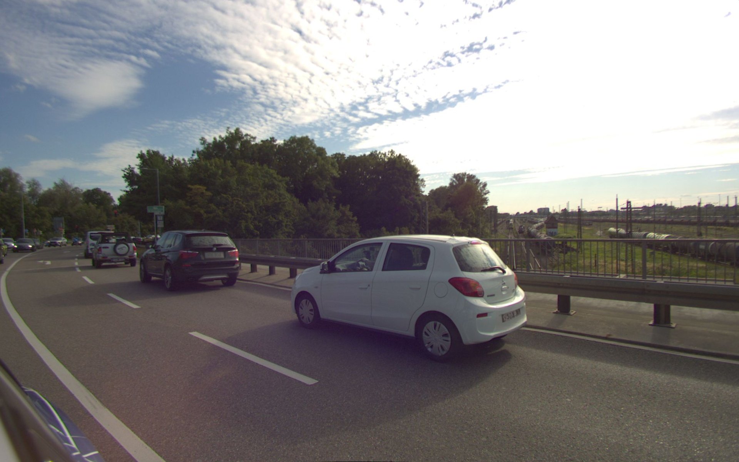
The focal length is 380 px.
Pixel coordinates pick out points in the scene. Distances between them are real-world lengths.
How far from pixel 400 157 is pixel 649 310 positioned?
2568 inches

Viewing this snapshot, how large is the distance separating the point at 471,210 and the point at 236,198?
49.8m

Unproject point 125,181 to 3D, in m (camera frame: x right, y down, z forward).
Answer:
(-33.87, -6.72, 54.51)

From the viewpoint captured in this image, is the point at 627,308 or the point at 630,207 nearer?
the point at 627,308

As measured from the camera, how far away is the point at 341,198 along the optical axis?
6947 centimetres

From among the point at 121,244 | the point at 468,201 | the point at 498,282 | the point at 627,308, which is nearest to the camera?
the point at 498,282

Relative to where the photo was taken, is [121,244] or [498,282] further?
[121,244]

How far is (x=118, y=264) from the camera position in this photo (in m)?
18.5

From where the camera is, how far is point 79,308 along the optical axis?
8166 millimetres

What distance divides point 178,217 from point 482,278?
126ft

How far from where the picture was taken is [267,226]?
38.0 m

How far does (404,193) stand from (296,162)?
18.7m

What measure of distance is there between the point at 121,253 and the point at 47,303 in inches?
420

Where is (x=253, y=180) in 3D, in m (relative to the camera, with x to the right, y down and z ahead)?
(-14.26, -6.18, 49.71)

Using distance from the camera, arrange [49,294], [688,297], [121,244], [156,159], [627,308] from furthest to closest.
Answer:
1. [156,159]
2. [121,244]
3. [49,294]
4. [627,308]
5. [688,297]

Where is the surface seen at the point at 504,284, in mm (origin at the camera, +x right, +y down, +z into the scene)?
(1615, 609, 4421)

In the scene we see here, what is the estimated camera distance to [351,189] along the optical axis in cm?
6900

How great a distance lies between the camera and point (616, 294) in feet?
18.7

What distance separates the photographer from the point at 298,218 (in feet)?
150

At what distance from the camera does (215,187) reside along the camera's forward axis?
40095 mm

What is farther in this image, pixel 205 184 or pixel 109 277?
pixel 205 184

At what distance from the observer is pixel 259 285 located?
1150 cm

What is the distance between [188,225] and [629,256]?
1402 inches
